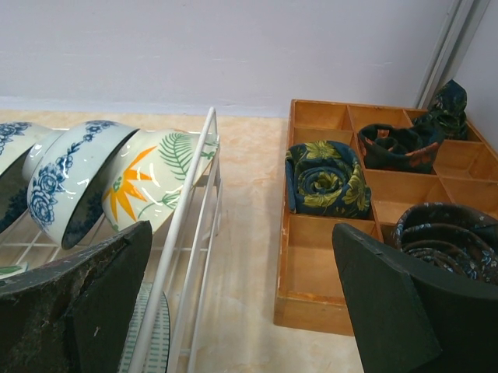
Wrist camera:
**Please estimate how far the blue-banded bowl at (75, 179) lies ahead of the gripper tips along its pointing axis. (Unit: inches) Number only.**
2.2

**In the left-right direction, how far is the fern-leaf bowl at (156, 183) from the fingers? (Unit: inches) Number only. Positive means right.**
-2.3

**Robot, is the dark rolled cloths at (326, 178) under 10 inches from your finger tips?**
yes

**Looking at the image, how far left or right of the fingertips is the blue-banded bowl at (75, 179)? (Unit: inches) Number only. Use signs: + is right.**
-4.4

